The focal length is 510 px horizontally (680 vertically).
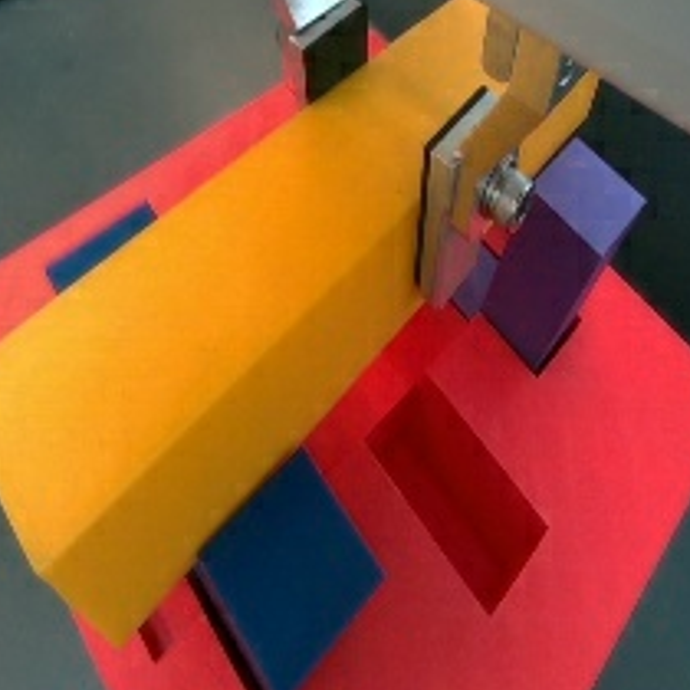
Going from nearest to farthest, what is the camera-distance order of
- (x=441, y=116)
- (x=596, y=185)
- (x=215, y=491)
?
(x=215, y=491), (x=441, y=116), (x=596, y=185)

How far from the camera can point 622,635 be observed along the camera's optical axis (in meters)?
0.220

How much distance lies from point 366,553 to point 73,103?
30.1 cm

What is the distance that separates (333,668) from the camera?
0.157 meters

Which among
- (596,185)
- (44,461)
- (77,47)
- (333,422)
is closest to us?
(44,461)

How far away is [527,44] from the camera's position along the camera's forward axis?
9.1cm

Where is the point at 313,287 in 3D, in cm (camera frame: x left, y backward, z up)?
(0.6, -10.4, 0.9)

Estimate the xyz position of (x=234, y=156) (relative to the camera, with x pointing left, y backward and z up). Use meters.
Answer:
(0.051, -0.238, 0.066)

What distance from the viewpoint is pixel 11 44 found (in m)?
0.331

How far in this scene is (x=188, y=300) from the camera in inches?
3.93

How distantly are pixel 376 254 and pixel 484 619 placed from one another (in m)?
0.104

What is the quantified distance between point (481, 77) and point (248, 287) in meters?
0.080

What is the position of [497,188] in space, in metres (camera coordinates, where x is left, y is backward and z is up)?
(-0.032, -0.106, 0.025)

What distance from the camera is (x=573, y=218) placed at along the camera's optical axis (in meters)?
0.165

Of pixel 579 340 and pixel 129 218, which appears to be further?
pixel 579 340

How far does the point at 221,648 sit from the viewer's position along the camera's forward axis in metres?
0.157

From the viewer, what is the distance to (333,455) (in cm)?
19.5

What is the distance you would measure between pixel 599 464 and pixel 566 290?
0.176 ft

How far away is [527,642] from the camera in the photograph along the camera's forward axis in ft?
0.537

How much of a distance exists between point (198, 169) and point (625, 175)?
0.225 m

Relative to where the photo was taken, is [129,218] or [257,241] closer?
[257,241]

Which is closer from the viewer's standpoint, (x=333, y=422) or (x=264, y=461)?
(x=264, y=461)

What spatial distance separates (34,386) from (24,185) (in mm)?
243
